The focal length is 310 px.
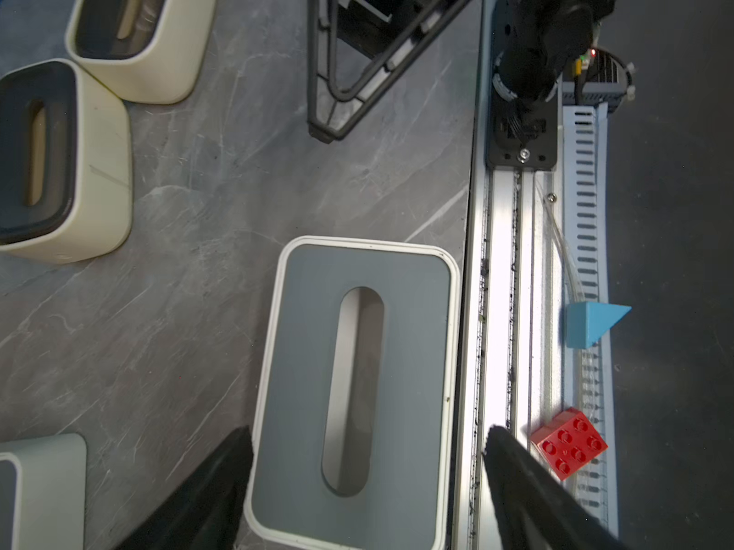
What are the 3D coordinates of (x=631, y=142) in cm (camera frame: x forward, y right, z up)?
(31.7, 27.7, 13.0)

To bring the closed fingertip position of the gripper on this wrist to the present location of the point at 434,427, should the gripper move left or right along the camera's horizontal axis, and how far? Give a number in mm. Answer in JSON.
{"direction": "right", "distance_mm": 39}

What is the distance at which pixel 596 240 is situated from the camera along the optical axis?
12.02 inches

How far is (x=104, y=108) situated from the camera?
0.345m

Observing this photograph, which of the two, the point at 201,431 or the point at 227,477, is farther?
the point at 201,431

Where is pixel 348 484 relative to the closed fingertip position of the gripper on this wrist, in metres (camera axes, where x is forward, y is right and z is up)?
(0.089, -0.012, -0.068)

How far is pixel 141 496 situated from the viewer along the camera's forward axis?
0.318 meters

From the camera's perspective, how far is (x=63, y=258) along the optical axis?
34.1 cm

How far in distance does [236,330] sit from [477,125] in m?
0.340

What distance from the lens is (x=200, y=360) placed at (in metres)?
0.334

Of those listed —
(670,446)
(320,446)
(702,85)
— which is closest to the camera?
(320,446)

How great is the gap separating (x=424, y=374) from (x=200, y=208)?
31.8 cm

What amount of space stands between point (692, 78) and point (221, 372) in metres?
0.581

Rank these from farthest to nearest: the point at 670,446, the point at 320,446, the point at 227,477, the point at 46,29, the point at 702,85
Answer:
1. the point at 46,29
2. the point at 702,85
3. the point at 670,446
4. the point at 320,446
5. the point at 227,477

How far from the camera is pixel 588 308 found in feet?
0.872

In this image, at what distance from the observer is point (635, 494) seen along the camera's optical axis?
26.6cm

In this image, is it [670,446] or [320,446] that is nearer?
[320,446]

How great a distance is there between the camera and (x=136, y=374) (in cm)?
34.0

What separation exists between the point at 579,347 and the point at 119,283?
19.13 inches

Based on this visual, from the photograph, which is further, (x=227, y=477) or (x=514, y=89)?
(x=514, y=89)

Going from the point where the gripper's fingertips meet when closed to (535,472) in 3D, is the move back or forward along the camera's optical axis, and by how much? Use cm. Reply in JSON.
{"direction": "back", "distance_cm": 2.2}

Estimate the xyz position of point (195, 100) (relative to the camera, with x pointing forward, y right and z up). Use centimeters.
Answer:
(39.0, -21.7, 20.8)

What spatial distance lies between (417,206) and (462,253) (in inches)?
2.64

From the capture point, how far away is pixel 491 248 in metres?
0.318

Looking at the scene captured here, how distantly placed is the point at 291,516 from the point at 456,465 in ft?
0.555

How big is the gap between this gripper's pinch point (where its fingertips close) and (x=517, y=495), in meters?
0.041

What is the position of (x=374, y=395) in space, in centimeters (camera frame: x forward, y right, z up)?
(19.2, 0.5, -7.0)
